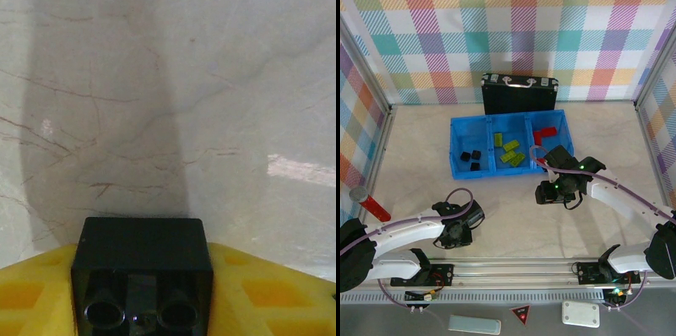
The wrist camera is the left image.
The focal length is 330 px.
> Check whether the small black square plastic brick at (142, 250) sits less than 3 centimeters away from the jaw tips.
Yes.
